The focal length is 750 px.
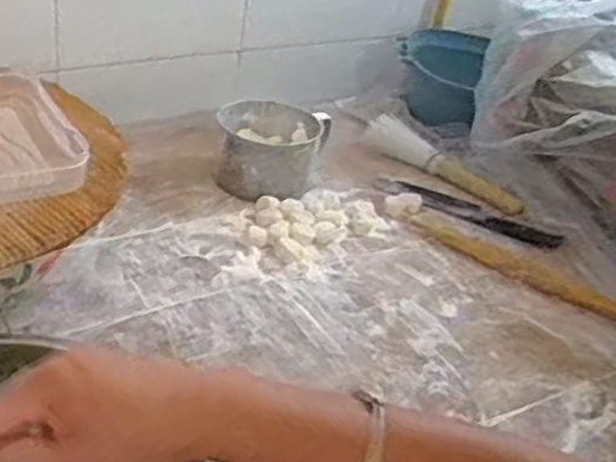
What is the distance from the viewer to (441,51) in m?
1.247

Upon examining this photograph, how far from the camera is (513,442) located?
1.357 ft

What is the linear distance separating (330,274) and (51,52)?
1.828ft

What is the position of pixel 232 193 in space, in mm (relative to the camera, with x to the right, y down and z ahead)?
(-100, -50, 985)

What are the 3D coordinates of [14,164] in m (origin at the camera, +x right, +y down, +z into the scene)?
(-0.282, -0.063, 0.692)

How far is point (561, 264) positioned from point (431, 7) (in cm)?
62.0

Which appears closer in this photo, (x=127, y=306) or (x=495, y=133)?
(x=127, y=306)

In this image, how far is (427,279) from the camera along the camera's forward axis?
3.008 ft

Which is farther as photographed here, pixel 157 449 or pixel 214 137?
pixel 214 137

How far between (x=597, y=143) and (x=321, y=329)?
401mm

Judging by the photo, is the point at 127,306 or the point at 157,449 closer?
the point at 157,449

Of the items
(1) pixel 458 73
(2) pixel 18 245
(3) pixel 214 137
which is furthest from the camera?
(1) pixel 458 73

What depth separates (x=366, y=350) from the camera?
79.9cm

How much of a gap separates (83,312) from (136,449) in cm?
41.1

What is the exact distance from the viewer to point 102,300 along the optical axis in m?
0.783

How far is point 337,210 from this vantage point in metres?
0.987

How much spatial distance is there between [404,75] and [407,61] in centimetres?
3.0

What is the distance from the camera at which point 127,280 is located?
0.812m

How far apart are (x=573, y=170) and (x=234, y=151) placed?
1.368 feet

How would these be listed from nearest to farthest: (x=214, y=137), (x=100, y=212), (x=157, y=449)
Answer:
(x=157, y=449), (x=100, y=212), (x=214, y=137)

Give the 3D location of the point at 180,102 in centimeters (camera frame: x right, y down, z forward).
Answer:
(-23.4, -23.5, 135.0)

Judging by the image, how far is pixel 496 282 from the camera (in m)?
0.929

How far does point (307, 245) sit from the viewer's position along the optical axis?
2.984 ft
